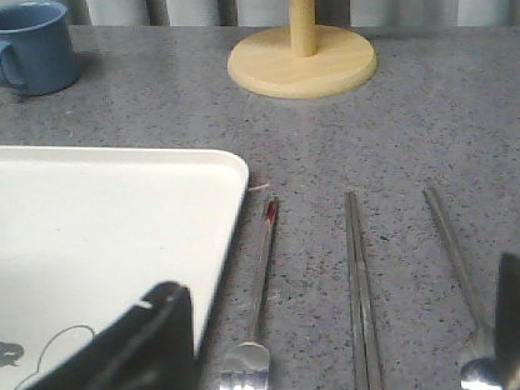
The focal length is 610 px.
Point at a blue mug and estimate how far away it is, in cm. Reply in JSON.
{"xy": [29, 46], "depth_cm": 54.6}
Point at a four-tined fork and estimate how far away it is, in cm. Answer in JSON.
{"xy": [251, 330], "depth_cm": 34.0}
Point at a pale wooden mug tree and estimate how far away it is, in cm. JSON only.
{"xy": [300, 18], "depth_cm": 59.5}
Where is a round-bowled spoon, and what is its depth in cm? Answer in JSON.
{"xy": [485, 376], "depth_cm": 31.6}
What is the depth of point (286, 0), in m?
0.700
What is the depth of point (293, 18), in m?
0.600
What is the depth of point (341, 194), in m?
0.445
